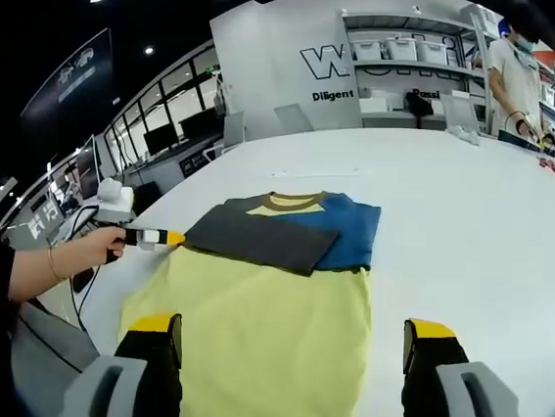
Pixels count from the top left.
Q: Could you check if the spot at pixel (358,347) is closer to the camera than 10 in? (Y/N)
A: Y
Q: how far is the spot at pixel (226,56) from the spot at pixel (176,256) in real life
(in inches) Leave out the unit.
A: 112.4
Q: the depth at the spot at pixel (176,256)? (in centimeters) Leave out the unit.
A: 34.6
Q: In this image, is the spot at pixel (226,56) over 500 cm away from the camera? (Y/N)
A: N
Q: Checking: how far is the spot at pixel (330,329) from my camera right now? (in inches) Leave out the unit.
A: 6.9
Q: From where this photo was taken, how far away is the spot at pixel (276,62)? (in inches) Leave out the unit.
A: 85.7
